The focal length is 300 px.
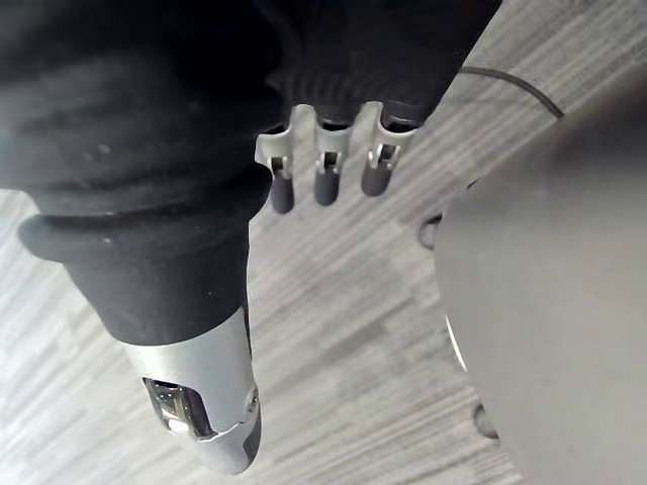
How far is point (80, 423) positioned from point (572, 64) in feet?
4.94

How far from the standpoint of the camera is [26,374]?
1.10m

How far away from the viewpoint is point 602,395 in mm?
84

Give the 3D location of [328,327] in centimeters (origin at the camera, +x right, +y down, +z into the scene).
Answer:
(2.7, 15.8, 64.2)

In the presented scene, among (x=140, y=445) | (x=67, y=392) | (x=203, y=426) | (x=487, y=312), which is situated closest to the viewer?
(x=203, y=426)

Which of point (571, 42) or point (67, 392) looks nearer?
point (571, 42)

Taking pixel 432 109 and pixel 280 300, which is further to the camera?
pixel 280 300

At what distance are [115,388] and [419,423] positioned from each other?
2.765 ft

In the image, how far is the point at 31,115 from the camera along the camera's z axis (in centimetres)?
3.7

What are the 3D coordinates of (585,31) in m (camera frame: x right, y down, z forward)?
(0.443, -0.362, 0.488)

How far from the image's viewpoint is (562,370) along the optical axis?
93 mm

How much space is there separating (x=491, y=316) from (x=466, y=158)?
523mm

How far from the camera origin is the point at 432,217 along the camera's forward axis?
0.57 m

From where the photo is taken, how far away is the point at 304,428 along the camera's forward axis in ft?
2.14

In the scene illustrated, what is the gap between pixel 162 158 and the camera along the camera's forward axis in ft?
0.15

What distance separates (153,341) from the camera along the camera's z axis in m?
0.06

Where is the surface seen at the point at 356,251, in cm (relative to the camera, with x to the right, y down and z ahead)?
(8.4, -0.4, 62.5)

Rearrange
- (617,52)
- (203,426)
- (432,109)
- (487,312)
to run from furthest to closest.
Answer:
(617,52) → (487,312) → (432,109) → (203,426)

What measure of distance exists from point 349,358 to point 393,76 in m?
0.61

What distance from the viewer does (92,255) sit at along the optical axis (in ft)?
0.17

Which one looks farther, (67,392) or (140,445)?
(67,392)

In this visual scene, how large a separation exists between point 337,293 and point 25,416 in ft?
4.26

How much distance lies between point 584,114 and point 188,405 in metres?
0.15
